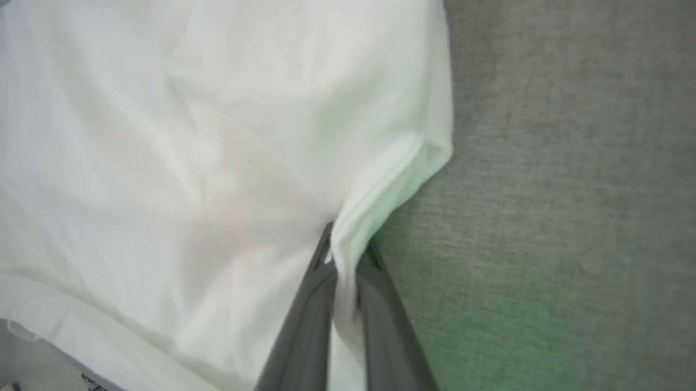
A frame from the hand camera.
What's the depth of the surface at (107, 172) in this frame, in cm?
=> 13.1 centimeters
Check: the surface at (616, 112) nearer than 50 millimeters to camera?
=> No
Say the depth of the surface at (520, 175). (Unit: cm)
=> 7.3 centimeters
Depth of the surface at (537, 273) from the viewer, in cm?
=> 7.2 centimeters
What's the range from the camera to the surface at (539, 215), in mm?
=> 72 millimeters
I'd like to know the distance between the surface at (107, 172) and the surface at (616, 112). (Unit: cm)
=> 20.1 centimeters
